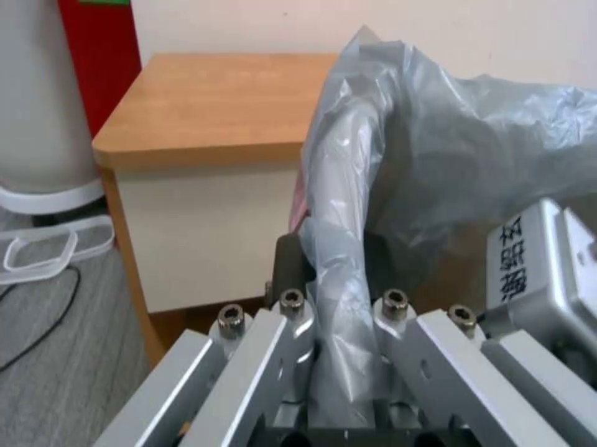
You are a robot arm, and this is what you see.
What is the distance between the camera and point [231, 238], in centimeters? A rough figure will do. 34 cm
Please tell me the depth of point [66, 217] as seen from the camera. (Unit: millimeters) 909 mm
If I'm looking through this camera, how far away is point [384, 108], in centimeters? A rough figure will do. 11 cm
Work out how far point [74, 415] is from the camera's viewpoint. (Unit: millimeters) 554 mm
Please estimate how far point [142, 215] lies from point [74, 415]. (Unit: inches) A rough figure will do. 18 in
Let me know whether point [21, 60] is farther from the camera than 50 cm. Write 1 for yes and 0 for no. 1
